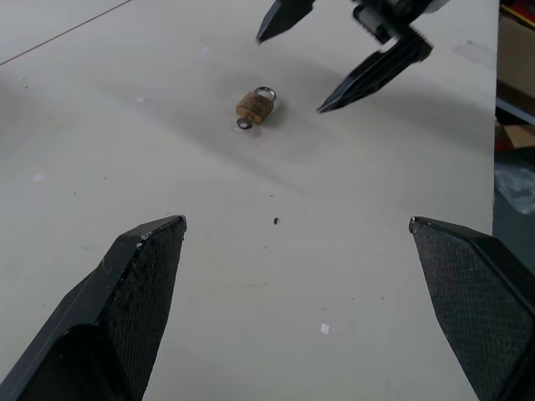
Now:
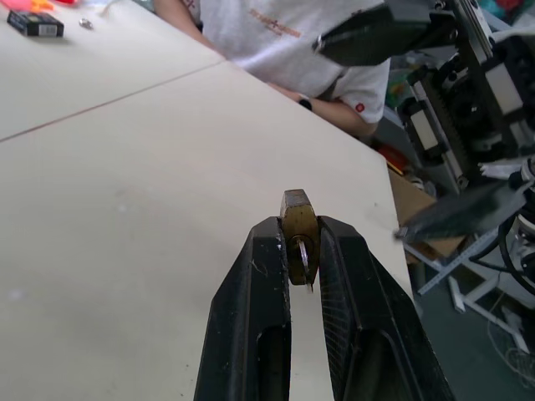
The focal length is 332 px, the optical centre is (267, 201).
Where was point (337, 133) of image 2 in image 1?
out of view
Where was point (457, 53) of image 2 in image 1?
out of view
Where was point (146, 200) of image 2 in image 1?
[218, 48]
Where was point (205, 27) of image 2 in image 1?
out of view
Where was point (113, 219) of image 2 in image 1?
[193, 62]
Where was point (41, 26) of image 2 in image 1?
out of view
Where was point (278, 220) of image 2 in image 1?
on the gripper
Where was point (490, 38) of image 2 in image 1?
out of view
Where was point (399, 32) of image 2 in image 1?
out of view
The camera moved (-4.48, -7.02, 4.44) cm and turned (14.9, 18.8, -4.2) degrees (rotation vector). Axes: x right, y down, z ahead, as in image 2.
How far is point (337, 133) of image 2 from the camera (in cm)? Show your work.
Same point in image 1: out of view, so can't triangulate
Depth ≈ 63.9 cm
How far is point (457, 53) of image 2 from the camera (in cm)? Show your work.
Same point in image 1: out of view, so can't triangulate
Depth ≈ 16.2 cm
